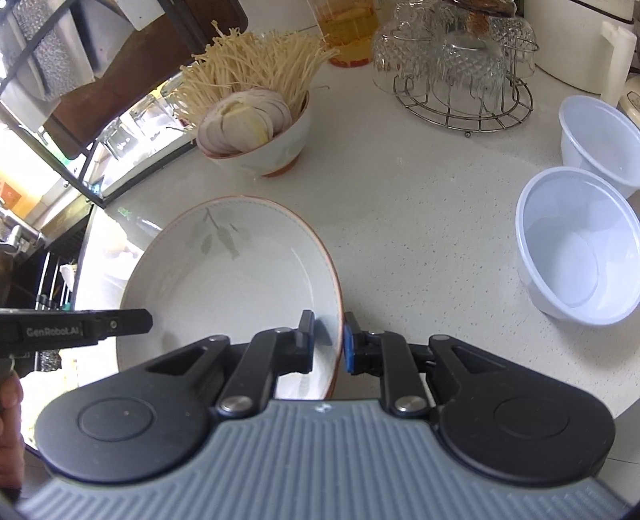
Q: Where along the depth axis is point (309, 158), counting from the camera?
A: Roughly 0.299 metres from the viewpoint.
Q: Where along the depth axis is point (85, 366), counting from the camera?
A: Roughly 0.252 metres from the viewpoint.
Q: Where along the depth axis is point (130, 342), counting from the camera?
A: Roughly 0.172 metres from the viewpoint.
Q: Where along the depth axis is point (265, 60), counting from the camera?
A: Roughly 0.244 metres from the viewpoint.
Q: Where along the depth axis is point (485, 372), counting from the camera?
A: Roughly 0.068 metres from the viewpoint.
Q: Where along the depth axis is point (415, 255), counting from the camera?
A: Roughly 0.219 metres from the viewpoint.
